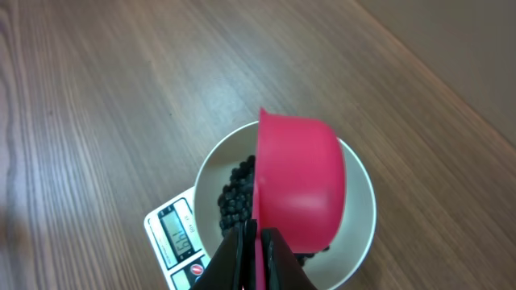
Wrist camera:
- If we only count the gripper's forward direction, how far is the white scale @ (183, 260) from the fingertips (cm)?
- approximately 14.8 cm
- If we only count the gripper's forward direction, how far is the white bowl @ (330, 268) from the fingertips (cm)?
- approximately 10.0 cm
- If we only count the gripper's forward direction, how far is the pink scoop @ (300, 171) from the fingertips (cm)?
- approximately 4.3 cm
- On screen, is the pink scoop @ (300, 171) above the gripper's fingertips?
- yes
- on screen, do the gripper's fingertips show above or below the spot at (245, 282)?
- above
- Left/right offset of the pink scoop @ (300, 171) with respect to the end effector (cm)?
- 2.3 cm to the right
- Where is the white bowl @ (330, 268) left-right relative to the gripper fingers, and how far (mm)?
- 70 mm to the right
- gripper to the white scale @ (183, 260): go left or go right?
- left
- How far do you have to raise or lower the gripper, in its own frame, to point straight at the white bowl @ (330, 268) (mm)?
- 134 mm down
